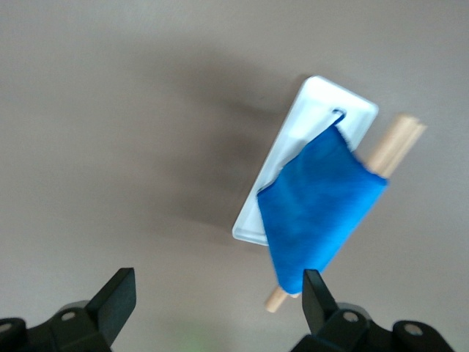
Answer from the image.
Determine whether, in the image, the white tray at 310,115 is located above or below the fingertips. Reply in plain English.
In the image, the white tray at 310,115 is above the fingertips.
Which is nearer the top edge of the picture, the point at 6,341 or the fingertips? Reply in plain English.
The fingertips are nearer the top of the picture than the point at 6,341.
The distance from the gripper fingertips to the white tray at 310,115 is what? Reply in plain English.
Right now, the white tray at 310,115 is 25.6 cm from the gripper tips.
